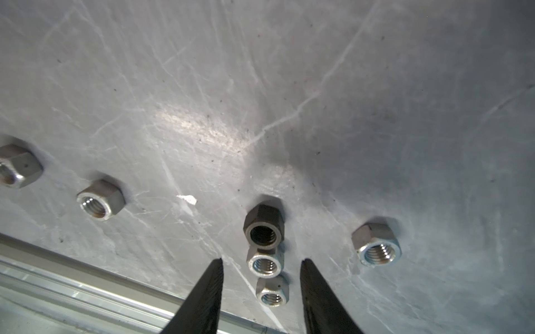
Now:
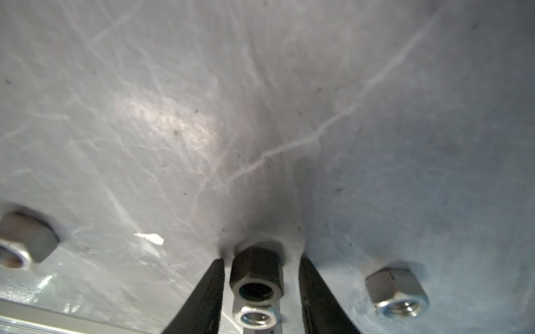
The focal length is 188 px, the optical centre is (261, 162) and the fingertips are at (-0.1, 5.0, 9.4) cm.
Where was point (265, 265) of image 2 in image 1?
[269, 214]
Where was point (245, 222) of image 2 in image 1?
[254, 183]
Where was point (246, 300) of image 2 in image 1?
[256, 245]
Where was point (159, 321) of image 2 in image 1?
[188, 282]
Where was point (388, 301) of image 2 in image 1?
[366, 245]
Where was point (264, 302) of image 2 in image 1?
[270, 246]
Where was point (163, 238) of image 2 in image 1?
[196, 199]
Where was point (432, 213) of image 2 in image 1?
[391, 170]
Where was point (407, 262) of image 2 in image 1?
[383, 217]
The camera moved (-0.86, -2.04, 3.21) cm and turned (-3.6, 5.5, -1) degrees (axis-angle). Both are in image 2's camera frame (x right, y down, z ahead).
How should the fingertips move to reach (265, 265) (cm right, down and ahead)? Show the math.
Same point in image 1: (269, 214)
Lens distortion: small
Without the rotation = (269, 214) rotated by (3.6, -5.5, 1) degrees = (250, 201)
Shift in y = 201 - 265 = -64 px
Pixels from centre = 201 - 162 = 39 px
Depth = (focal length * move down - pixels from centre * move ahead) / shift = (188 * (-2.04) - 39 * 3.21) / (-64) = (-383.52 - 125.19) / (-64) = -508.71 / (-64) = 7.9 cm
Right of the camera ≈ 0.2 cm
Down from the camera ≈ 4.1 cm
Offset = (right, down, depth) - fingertips = (0.2, 4.1, 7.9) - (-0.1, 5.0, 9.4) = (0.3, -0.9, -1.5) cm
Is that point where the fingertips would close? maybe
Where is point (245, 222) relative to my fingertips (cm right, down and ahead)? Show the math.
Same point in image 1: (254, 183)
Lens distortion: small
Without the rotation = (254, 183) rotated by (3.6, -5.5, 1) degrees = (236, 171)
Shift in y = 171 - 222 = -51 px
Pixels from centre = 171 - 162 = 9 px
Depth = (focal length * move down - pixels from centre * move ahead) / shift = (188 * (-2.04) - 9 * 3.21) / (-51) = (-383.52 - 28.89) / (-51) = -412.41 / (-51) = 8.1 cm
Right of the camera ≈ -0.7 cm
Down from the camera ≈ 2.4 cm
Offset = (right, down, depth) - fingertips = (-0.7, 2.4, 8.1) - (-0.1, 5.0, 9.4) = (-0.6, -2.6, -1.3) cm
Is that point where the fingertips would close? no
